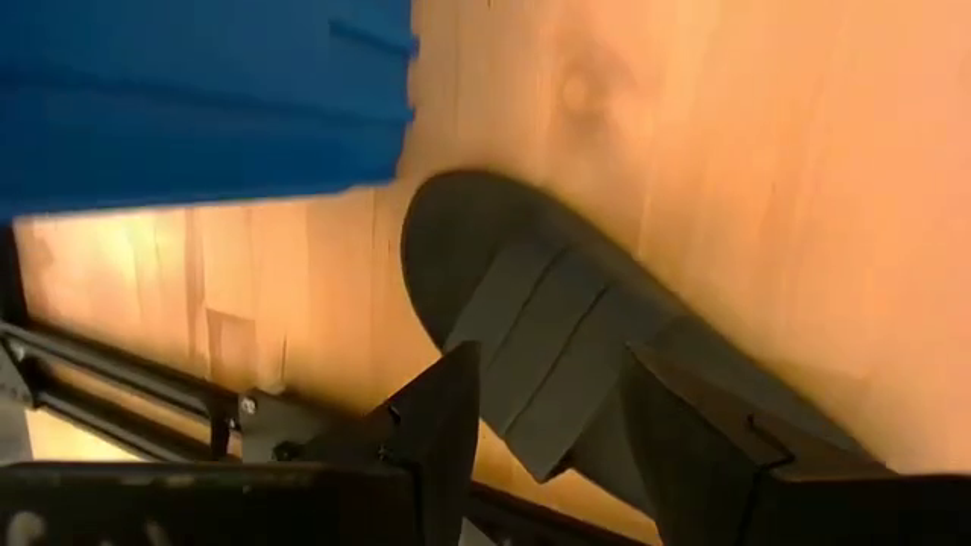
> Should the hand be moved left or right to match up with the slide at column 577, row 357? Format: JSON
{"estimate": "right"}
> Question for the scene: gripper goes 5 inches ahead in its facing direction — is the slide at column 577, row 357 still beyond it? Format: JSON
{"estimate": false}
